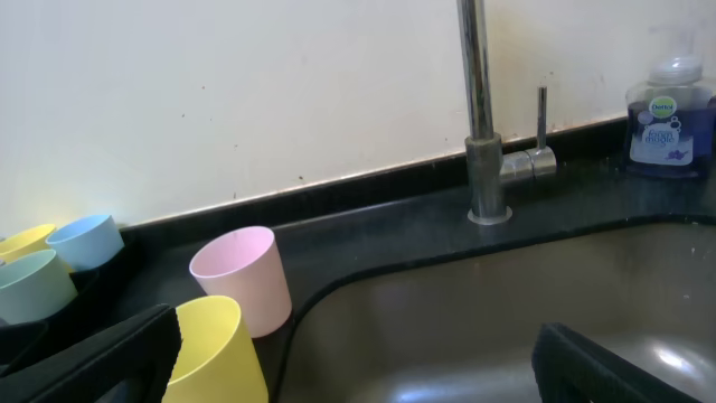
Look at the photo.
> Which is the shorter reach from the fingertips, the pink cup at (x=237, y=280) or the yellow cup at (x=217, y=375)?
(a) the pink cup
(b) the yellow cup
b
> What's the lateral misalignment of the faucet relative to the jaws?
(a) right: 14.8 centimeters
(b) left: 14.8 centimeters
a
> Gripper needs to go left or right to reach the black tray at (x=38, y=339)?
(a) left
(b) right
a
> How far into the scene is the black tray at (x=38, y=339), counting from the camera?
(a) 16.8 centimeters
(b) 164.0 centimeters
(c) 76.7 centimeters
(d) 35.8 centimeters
d
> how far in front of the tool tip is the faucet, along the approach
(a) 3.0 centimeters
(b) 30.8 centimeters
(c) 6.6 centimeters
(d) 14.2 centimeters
b
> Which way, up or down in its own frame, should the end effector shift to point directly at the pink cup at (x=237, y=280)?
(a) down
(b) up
a
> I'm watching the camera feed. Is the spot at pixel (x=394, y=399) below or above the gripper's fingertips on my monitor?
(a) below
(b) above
a
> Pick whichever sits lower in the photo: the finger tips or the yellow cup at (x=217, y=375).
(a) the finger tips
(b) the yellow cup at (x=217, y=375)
b
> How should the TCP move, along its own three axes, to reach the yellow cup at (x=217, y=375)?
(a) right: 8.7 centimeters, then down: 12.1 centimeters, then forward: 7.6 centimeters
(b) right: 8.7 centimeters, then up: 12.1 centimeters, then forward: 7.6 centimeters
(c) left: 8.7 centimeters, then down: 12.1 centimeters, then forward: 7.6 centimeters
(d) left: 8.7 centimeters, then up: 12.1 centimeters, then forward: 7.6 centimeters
c
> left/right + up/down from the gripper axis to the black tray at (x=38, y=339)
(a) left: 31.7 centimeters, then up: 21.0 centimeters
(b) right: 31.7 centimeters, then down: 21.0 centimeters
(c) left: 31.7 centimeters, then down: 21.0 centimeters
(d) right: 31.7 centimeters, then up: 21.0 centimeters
c
